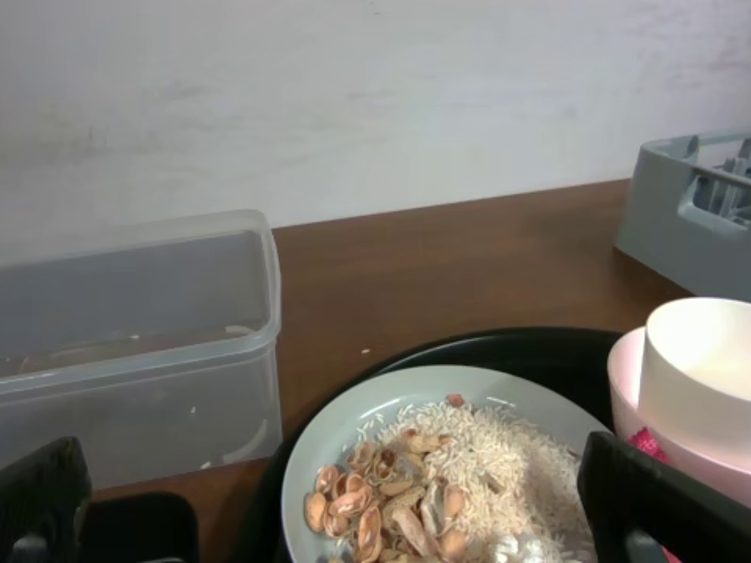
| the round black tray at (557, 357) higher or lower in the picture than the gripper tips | higher |
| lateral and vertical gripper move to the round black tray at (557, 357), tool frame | 159 millimetres right, then 137 millimetres down |
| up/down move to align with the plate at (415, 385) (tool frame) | 135 millimetres down |
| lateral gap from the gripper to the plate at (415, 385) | 51 millimetres right |
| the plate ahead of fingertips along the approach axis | 200 millimetres |
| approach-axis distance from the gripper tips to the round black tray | 235 millimetres |
